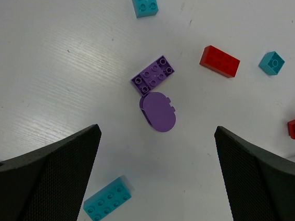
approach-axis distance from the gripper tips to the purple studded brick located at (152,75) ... 14.6 cm
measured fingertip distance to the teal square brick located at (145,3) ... 22.2 cm
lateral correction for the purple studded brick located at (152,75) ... left
